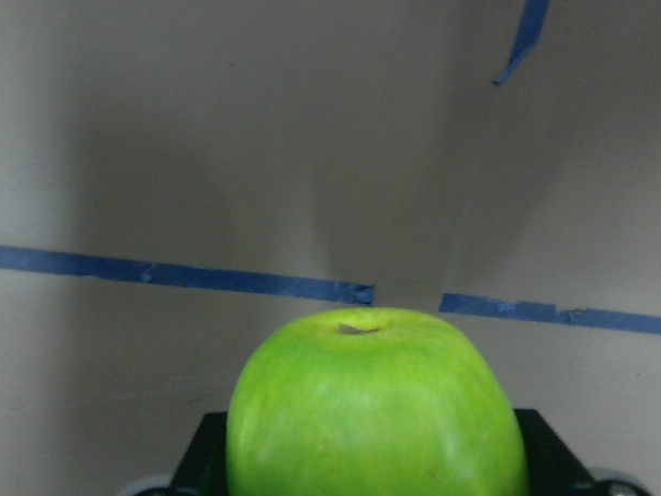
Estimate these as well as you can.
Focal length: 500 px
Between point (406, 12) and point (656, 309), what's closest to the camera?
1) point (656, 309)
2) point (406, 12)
2
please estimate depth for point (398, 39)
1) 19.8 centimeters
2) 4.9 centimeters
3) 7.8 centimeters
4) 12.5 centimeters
1
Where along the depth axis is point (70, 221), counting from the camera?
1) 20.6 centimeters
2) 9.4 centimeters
1
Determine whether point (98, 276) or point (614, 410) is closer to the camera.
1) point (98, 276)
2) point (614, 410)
1
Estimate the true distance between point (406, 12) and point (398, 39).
1.0 centimeters
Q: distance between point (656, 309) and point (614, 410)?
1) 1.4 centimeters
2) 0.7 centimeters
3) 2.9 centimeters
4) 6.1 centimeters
4
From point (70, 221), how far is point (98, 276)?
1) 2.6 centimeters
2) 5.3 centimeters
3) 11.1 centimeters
1
